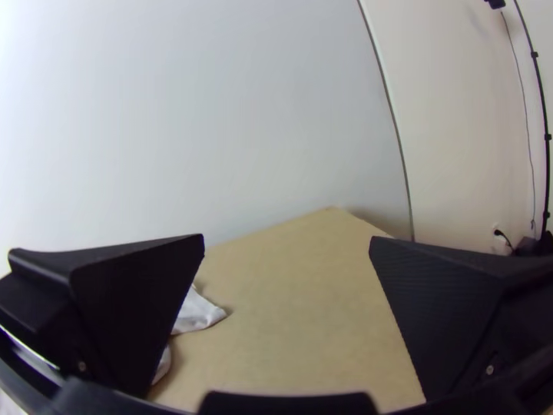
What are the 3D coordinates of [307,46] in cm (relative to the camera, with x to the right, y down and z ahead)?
(7.2, -38.3, 54.4)

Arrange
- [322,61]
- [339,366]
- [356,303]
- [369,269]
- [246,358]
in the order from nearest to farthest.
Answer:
[339,366], [246,358], [356,303], [369,269], [322,61]

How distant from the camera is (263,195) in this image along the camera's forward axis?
2.006 feet

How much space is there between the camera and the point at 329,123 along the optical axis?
0.606 m

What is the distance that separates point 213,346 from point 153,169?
415mm

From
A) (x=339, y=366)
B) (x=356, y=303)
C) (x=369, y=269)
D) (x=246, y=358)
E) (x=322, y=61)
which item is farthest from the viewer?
(x=322, y=61)

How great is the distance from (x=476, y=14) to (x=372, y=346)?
4.127 ft

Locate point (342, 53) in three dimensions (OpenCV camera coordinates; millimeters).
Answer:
(164, -384, 566)

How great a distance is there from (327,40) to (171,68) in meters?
0.382

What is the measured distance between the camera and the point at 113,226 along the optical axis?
21.39 inches

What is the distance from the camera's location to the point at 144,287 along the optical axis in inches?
2.65

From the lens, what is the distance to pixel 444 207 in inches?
30.13

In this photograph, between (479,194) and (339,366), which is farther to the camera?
(479,194)

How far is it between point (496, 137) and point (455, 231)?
45.1 cm

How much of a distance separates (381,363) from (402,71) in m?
0.722

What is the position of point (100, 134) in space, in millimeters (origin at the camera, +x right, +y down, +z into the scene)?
(-405, -153, 487)

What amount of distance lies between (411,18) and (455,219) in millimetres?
708

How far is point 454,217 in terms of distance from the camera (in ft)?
2.601

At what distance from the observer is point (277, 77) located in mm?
550

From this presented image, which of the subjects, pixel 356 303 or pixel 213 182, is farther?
pixel 213 182

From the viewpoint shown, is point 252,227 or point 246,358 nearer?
point 246,358

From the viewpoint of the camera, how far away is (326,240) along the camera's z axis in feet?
1.450

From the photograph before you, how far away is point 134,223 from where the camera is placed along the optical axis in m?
0.555
